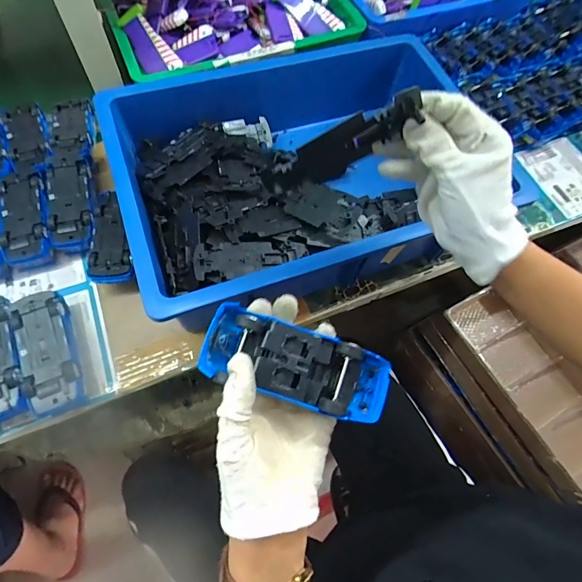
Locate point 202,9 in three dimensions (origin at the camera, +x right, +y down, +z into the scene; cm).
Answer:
(-12.9, -41.1, 56.0)

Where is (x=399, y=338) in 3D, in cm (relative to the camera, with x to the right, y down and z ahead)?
(22.6, 9.9, 79.9)

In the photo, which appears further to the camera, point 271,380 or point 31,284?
point 31,284

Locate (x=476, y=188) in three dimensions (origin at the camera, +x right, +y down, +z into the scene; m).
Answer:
(0.135, -0.075, 0.278)

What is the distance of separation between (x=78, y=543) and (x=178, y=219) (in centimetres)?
96.2

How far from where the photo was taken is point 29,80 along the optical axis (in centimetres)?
107.4

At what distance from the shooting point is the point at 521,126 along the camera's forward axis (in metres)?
0.608

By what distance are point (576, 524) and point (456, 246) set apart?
0.694ft

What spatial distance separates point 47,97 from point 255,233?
3.478ft

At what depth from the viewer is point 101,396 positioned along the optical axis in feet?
1.386

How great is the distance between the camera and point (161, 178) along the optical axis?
0.463 meters

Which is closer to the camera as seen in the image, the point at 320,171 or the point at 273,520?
the point at 273,520

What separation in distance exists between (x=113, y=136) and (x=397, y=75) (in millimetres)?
419

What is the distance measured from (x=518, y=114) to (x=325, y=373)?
58.1 centimetres

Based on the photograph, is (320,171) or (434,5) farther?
(434,5)

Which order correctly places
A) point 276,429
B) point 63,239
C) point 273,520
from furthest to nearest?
point 63,239 > point 276,429 > point 273,520

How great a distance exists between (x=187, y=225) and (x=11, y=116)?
0.335m

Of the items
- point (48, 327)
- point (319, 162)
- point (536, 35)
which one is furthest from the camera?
point (536, 35)

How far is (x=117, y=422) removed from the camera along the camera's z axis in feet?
1.740

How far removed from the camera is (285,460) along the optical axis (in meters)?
0.259

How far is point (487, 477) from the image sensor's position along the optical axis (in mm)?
713

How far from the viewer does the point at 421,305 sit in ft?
4.150

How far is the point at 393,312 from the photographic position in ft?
4.430
